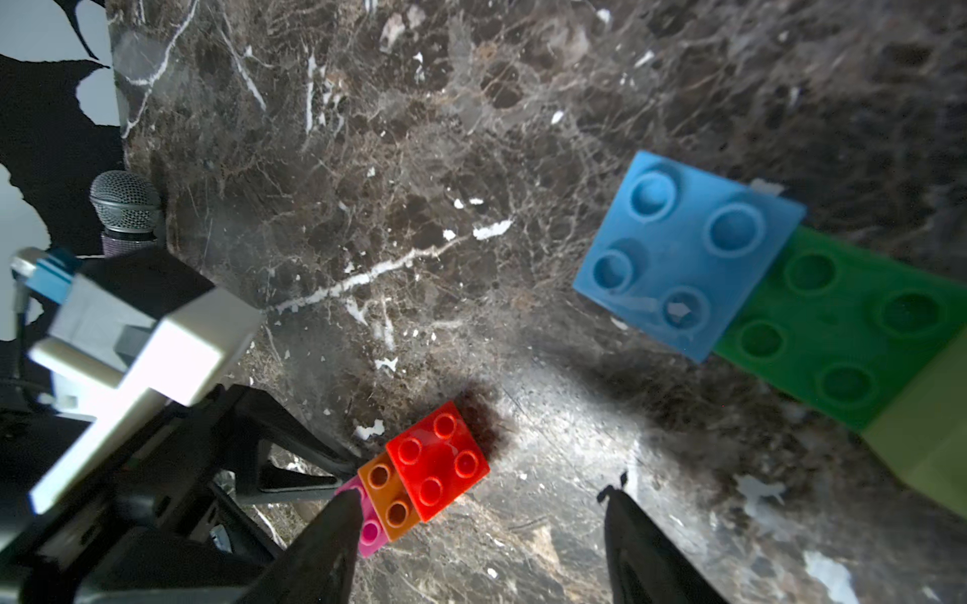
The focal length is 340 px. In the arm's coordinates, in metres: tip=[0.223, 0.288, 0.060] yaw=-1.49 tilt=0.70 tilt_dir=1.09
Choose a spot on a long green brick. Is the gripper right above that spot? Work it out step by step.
Long green brick: at (844, 321)
Spot straight below the gripper: (552, 435)
Error right in the picture ~ 0.072 m
Error up in the picture ~ 0.050 m
Picture right, in the arm's axes = (cos(yaw), sin(yaw)) = (cos(-1.49), sin(-1.49)) = (0.081, -0.997)
Picture up, in the arm's axes = (-sin(yaw), cos(yaw)) = (0.997, 0.081)
Move = error right * picture right + error up * picture up = 0.072 * (0.081, -0.997) + 0.050 * (0.997, 0.081) = (0.056, -0.068) m
New position = tip + move = (0.223, 0.288) + (0.056, -0.068) = (0.279, 0.220) m
Length of the move = sqrt(0.056**2 + (-0.068)**2) = 0.088 m
Lined up (within 0.02 m)? 0.088 >= 0.02, so no
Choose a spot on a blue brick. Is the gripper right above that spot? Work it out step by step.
Blue brick: at (693, 235)
Spot straight below the gripper: (552, 435)
Error right in the picture ~ 0.045 m
Error up in the picture ~ 0.068 m
Picture right, in the arm's axes = (cos(yaw), sin(yaw)) = (cos(-1.49), sin(-1.49)) = (0.081, -0.997)
Picture up, in the arm's axes = (-sin(yaw), cos(yaw)) = (0.997, 0.081)
Move = error right * picture right + error up * picture up = 0.045 * (0.081, -0.997) + 0.068 * (0.997, 0.081) = (0.071, -0.039) m
New position = tip + move = (0.223, 0.288) + (0.071, -0.039) = (0.294, 0.249) m
Length of the move = sqrt(0.071**2 + (-0.039)**2) = 0.081 m
Lined up (within 0.02 m)? 0.081 >= 0.02, so no
